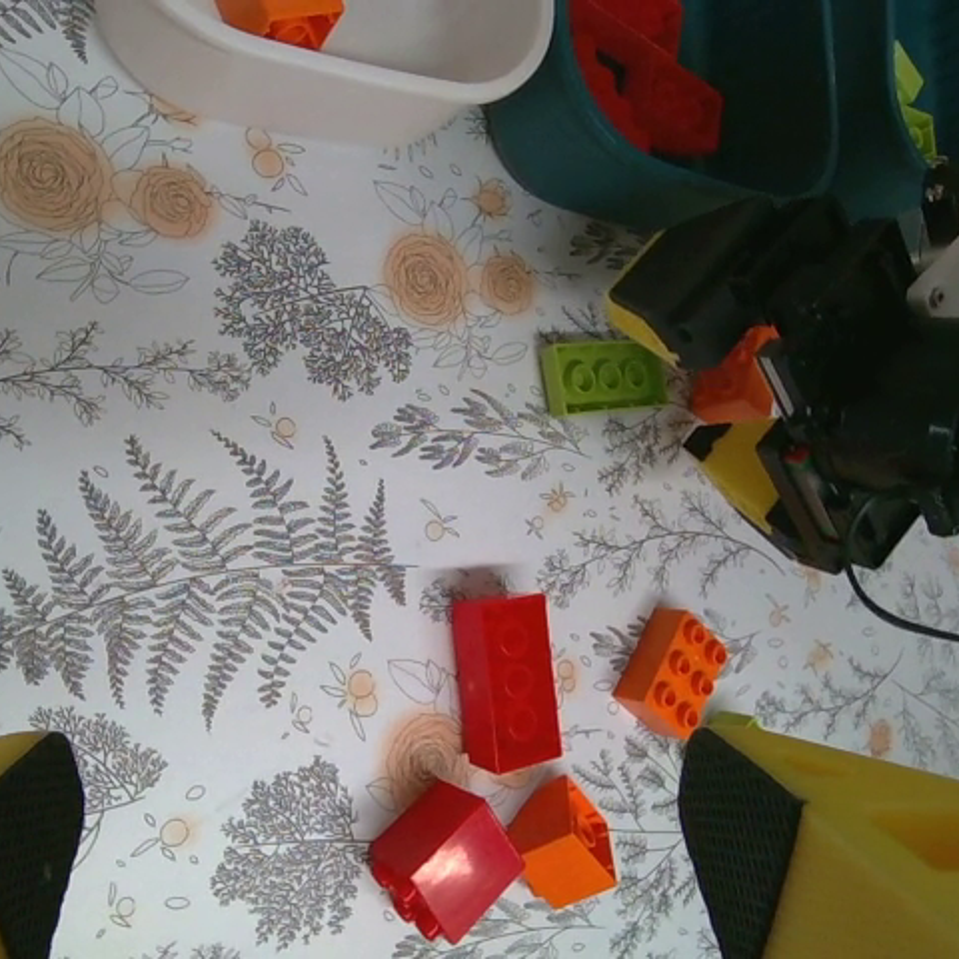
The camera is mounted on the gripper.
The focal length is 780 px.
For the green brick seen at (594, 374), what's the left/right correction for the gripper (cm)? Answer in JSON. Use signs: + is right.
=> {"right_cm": 9.9}
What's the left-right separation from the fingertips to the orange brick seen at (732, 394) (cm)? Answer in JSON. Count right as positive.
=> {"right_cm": 17.1}
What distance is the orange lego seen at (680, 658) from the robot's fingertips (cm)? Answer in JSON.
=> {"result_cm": 27.9}
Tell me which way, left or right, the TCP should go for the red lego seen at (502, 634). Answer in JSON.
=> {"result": "right"}
